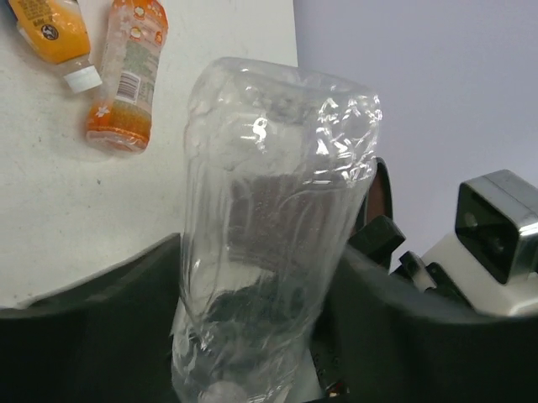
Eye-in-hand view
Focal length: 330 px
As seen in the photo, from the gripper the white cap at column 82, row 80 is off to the left.
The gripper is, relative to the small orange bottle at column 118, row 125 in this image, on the right.
